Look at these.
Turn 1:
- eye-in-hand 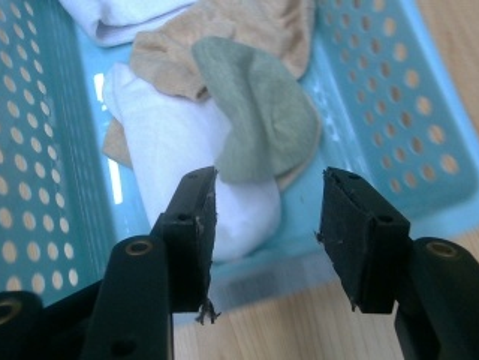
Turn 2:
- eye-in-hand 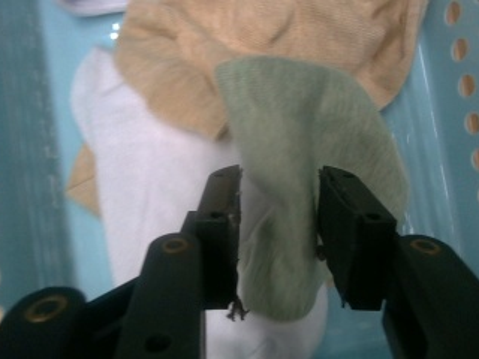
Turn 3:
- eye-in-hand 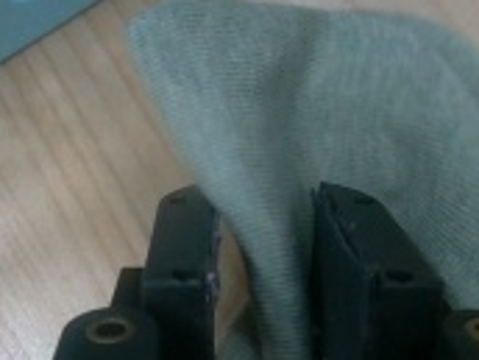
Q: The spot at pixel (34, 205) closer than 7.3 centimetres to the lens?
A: No
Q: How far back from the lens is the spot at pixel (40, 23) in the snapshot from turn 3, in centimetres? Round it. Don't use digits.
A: Twelve centimetres
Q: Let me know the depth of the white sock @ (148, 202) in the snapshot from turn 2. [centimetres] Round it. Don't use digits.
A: Twelve centimetres
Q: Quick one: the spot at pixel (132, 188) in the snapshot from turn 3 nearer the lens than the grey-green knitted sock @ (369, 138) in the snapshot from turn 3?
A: No
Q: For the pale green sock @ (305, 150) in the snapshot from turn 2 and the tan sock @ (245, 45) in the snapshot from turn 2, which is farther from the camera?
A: The tan sock
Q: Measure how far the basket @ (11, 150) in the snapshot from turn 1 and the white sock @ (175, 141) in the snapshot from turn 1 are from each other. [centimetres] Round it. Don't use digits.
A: Eight centimetres
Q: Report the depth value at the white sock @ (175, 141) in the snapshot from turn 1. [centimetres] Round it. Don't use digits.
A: Nineteen centimetres
